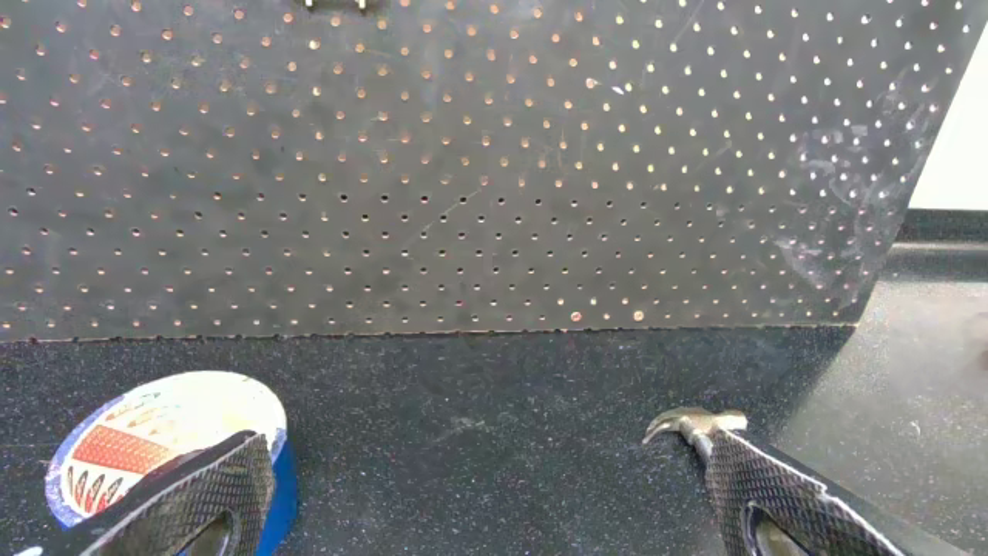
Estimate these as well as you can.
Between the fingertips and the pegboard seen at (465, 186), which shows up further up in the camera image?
The pegboard seen at (465, 186) is further up in the camera image.
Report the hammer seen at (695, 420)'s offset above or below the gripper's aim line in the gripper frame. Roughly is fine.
Move 0.14 meters down.
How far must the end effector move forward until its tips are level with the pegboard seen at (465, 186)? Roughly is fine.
That'd be 0.25 meters.
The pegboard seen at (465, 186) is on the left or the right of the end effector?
Should be left.
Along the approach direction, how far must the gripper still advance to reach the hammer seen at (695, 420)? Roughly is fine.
Around 0.16 meters to go.
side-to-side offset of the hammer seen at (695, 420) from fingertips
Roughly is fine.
Something like 0.12 meters right.
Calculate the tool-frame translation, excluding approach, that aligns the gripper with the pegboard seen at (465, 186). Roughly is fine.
You'd move 0.02 meters left and 0.03 meters down.
